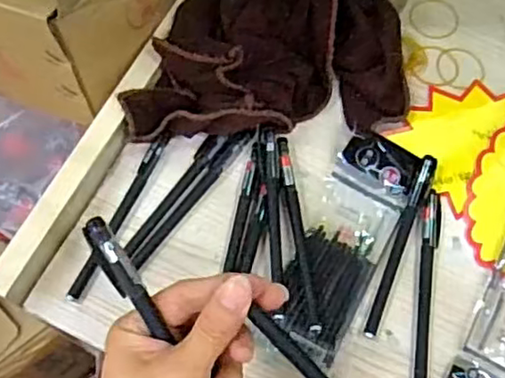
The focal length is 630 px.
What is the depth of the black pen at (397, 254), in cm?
45.5
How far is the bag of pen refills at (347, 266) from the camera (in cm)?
45.2
